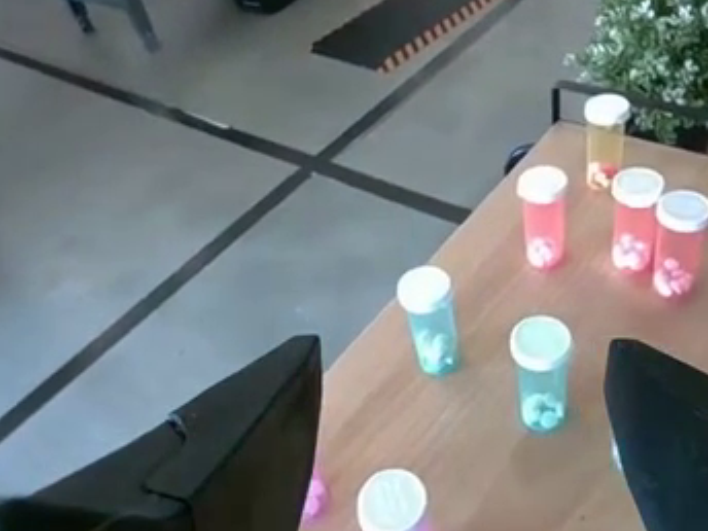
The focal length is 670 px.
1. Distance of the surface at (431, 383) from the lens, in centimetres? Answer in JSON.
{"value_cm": 35.9}
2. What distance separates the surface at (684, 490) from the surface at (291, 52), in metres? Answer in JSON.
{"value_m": 3.027}
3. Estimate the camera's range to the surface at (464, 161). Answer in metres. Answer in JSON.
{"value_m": 2.120}
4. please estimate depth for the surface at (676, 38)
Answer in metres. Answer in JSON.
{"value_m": 0.519}
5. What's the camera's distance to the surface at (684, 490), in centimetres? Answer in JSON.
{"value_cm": 8.0}
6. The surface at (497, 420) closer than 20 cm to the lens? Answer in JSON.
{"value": false}
